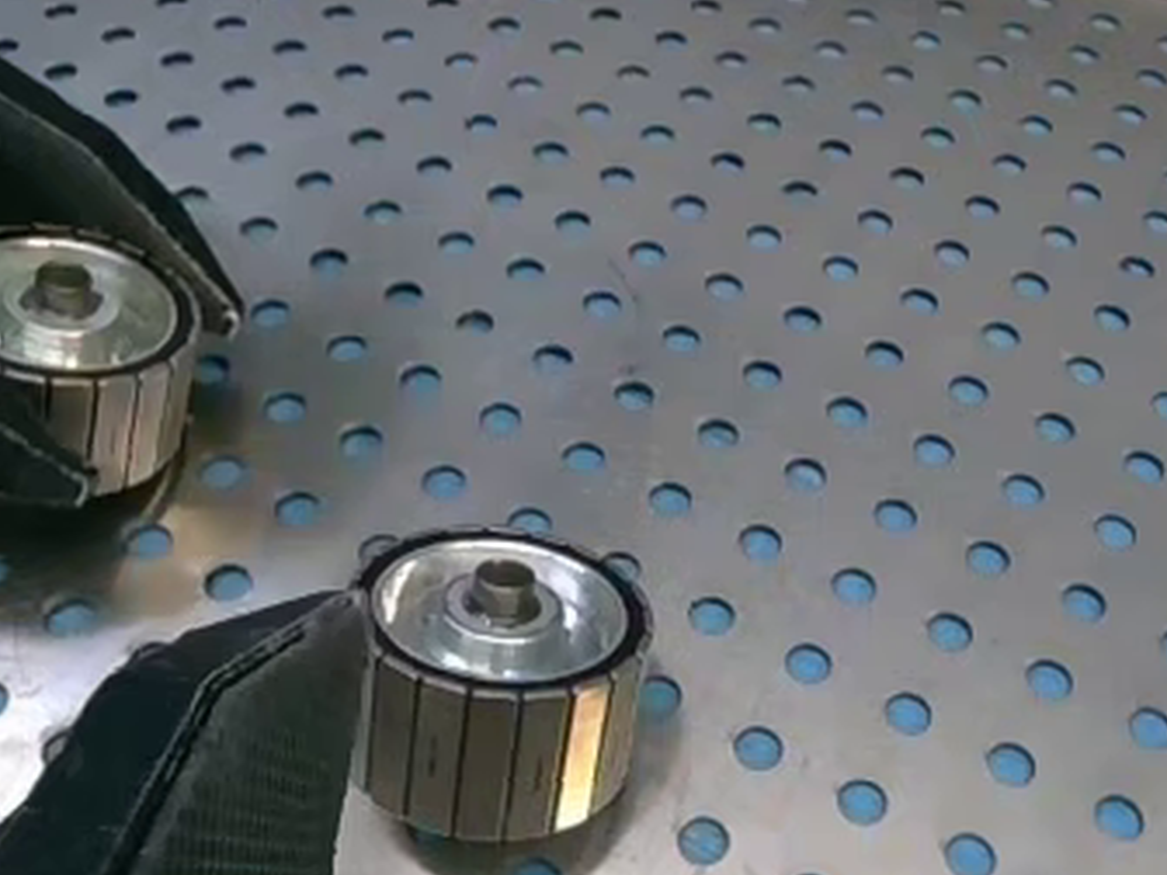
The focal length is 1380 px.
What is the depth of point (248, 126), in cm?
24.6
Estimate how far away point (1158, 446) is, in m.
0.212
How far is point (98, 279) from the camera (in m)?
0.184
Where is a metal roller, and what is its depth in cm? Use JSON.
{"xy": [505, 633], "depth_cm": 15.0}
